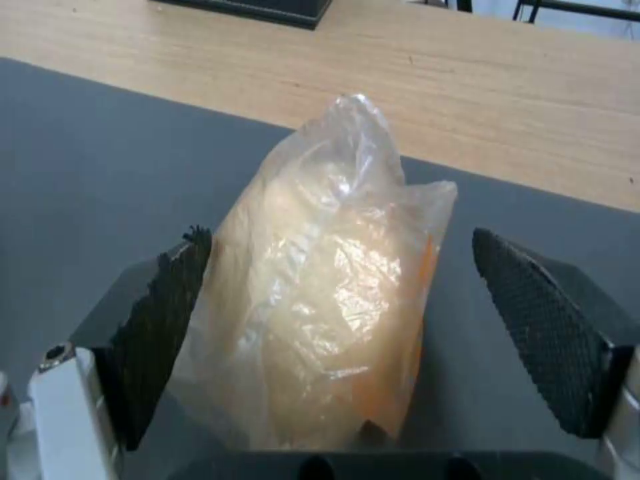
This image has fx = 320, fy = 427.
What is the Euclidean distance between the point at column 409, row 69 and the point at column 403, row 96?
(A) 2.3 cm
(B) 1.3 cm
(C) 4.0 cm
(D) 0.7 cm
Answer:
C
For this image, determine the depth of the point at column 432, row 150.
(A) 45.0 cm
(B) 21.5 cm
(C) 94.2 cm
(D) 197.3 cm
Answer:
B
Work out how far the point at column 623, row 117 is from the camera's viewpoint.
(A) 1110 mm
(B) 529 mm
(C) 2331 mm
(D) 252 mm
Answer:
D
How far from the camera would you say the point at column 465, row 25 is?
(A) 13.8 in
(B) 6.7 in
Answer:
A
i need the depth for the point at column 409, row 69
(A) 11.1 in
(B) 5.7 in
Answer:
A
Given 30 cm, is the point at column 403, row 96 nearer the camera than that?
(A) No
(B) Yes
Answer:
B
